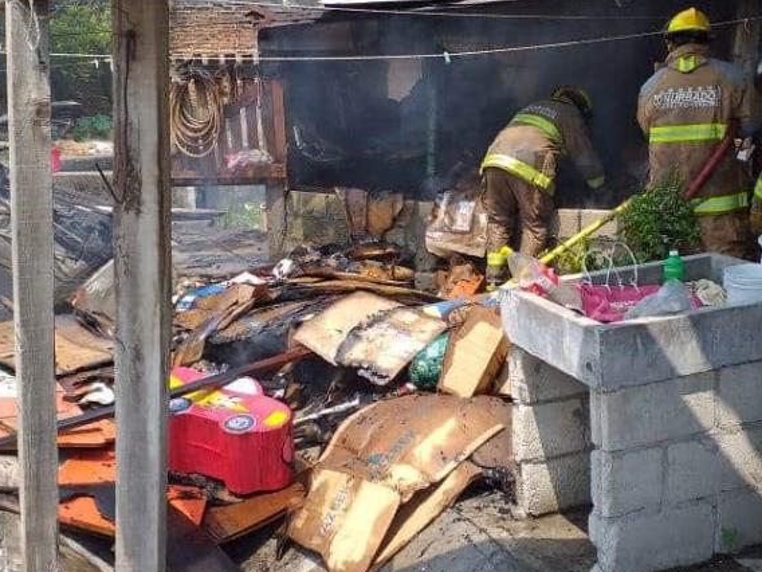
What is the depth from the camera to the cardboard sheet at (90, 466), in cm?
559.4
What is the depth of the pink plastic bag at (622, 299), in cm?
438.3
